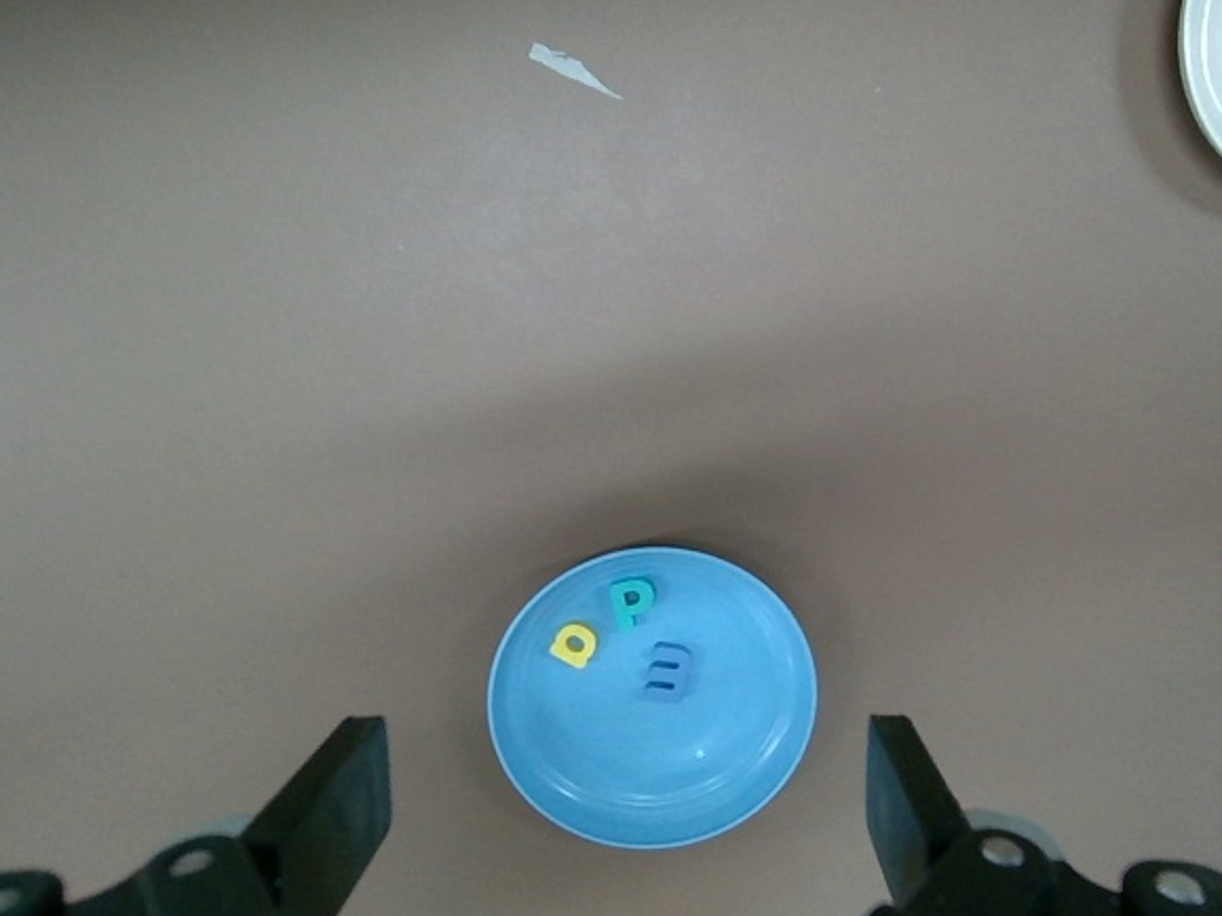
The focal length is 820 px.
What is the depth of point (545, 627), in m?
0.494
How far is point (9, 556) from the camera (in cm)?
46.8
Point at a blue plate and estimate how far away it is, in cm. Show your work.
Location: (655, 678)
Edge pixels: (488, 697), (815, 697)
Size in pixels = 815 − 488 = 327 px
Actual size ≈ 19.6 cm
Depth = focal length × actual size ÷ size in pixels = 820 × 19.6 ÷ 327 = 49.1 cm
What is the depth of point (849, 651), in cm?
52.2
